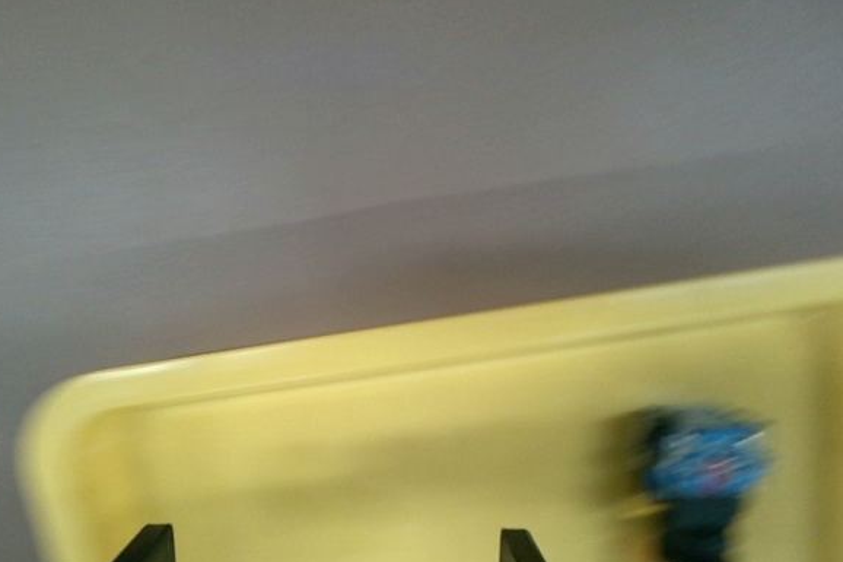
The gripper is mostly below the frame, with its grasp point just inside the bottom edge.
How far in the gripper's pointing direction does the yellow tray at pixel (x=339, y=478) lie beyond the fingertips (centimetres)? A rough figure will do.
7

